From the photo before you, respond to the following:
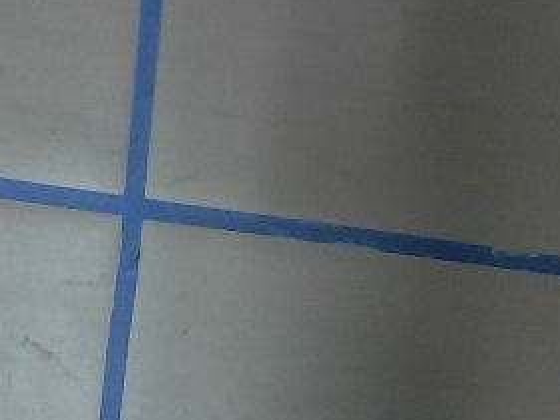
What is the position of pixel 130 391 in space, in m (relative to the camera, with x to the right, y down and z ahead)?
(-0.074, 0.090, 0.453)

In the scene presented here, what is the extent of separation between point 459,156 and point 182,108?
135 mm

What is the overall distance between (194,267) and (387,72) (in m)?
0.131

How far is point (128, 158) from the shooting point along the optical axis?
438 millimetres

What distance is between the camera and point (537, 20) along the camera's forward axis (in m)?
0.443

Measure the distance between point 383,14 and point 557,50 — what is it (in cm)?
8.5

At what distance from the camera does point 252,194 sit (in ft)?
1.458

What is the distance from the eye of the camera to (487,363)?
0.463m

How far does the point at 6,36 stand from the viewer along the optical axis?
42.8 cm

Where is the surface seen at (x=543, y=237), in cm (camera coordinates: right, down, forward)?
(13.0, 1.4, 45.7)

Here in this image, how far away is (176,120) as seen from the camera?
438 mm

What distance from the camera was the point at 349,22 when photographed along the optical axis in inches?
17.22

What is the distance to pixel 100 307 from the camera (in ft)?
1.464

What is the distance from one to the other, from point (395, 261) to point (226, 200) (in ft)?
0.291

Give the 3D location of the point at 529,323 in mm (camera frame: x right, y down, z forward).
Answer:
(125, 57, 461)

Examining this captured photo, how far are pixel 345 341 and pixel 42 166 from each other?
169 millimetres

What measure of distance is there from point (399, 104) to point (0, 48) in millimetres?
187

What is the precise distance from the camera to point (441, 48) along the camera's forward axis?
442 mm
